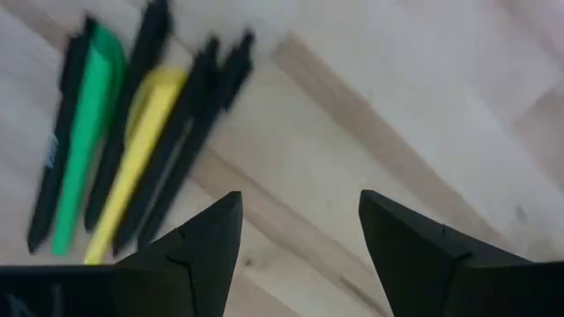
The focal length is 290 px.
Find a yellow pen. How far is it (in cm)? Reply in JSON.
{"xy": [159, 88], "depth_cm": 14.5}
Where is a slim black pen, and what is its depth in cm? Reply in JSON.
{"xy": [238, 66], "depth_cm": 14.8}
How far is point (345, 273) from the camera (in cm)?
18.9
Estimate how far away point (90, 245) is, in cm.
17.3
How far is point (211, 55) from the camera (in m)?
0.15
